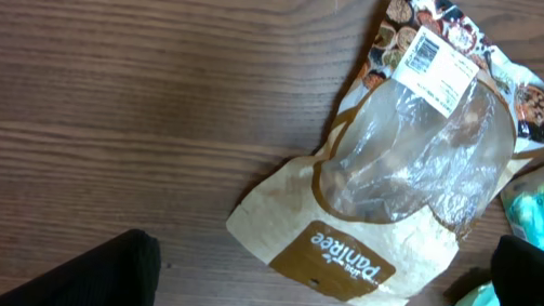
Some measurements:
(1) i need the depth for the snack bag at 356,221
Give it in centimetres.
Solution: Looks like 22.4 cm.
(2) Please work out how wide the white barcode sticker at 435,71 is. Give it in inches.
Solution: Looks like 1.8 in.
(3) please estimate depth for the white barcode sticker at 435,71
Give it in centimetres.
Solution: About 22.1 cm from the camera.
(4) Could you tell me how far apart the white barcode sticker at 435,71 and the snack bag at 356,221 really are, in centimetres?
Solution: Estimated: 10.7 cm.
